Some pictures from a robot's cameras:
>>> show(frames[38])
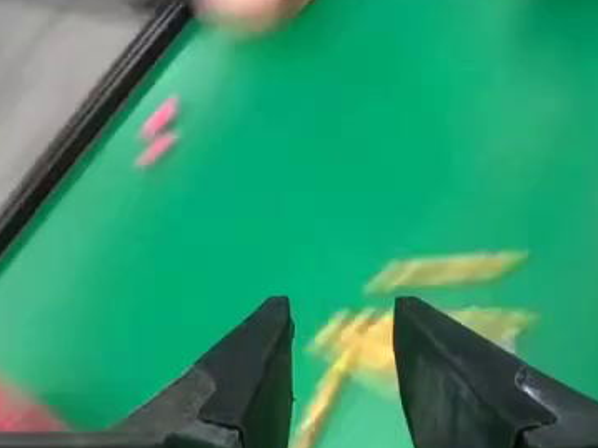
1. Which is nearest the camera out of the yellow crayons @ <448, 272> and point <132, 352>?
The yellow crayons @ <448, 272>.
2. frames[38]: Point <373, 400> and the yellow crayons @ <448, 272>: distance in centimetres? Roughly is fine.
10 cm.
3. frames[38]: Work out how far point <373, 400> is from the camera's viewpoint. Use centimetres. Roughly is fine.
35 cm.
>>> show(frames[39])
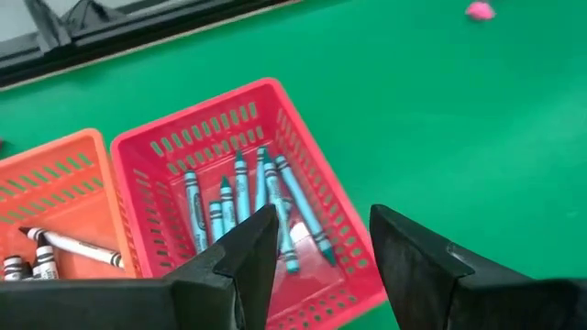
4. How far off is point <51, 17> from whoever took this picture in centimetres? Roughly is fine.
27 cm.
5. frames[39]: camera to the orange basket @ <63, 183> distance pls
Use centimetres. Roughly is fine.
20 cm.
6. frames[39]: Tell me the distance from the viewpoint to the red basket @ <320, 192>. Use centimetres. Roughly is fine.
19 cm.
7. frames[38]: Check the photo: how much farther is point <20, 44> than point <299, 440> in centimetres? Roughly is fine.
196 cm.
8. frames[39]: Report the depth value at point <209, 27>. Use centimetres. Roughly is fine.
30 cm.
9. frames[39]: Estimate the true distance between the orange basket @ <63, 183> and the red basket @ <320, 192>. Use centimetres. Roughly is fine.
17 cm.
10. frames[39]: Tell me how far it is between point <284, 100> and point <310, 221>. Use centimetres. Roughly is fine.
8 cm.
